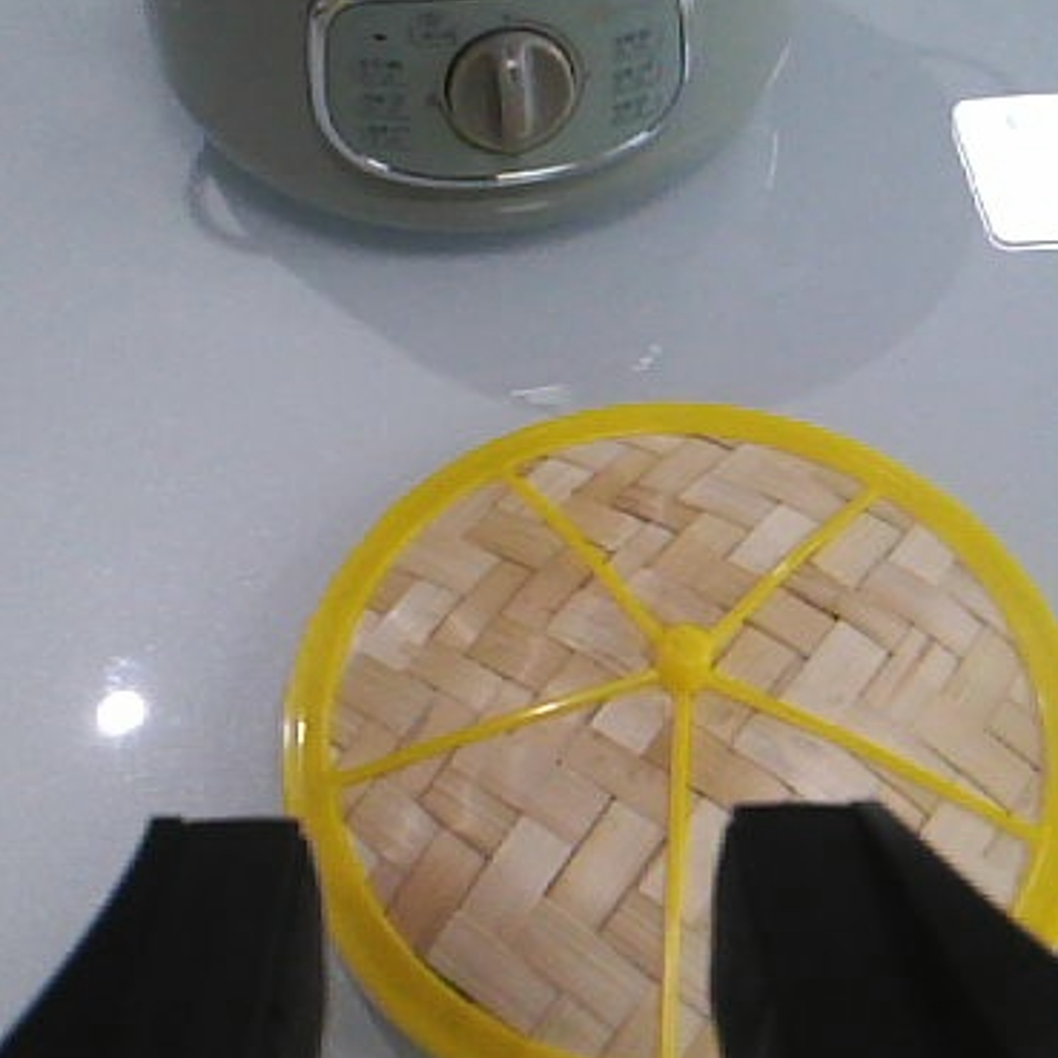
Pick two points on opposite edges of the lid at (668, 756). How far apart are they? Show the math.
Real span ≈ 21.9 cm
Opposite edges: (349, 959), (998, 548)
Span in the image = sqrt((998 - 349)^2 + (959 - 548)^2) = 768 px
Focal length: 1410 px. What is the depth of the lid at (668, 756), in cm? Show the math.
Distance from the camera = focal length * real span / span in the image = 1410 * 21.9 / 768 = 40.2 cm
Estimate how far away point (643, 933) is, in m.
0.346
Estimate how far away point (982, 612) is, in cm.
40.1
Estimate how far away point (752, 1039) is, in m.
0.097
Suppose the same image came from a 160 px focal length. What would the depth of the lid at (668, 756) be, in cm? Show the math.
Distance from the camera = focal length * real span / span in the image = 160 * 21.9 / 768 = 4.6 cm
